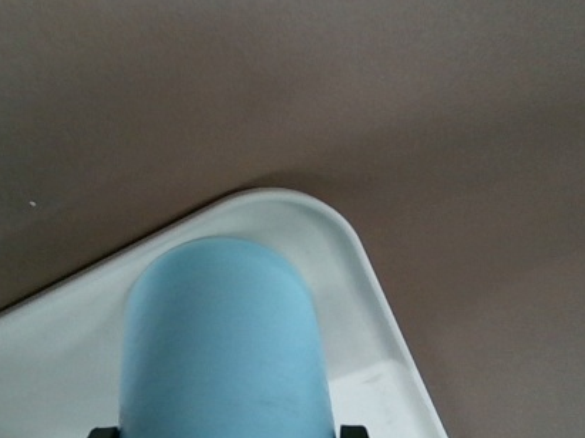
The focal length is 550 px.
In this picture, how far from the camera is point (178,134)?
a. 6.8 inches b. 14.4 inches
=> a.
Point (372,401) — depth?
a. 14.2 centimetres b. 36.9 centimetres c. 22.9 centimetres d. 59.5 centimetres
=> c.
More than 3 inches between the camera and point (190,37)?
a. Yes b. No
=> a.
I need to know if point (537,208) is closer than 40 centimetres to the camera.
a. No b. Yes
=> b.
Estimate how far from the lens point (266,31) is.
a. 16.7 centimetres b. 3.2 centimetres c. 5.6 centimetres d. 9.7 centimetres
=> a.
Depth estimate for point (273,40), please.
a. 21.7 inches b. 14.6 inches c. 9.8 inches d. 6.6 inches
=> d.
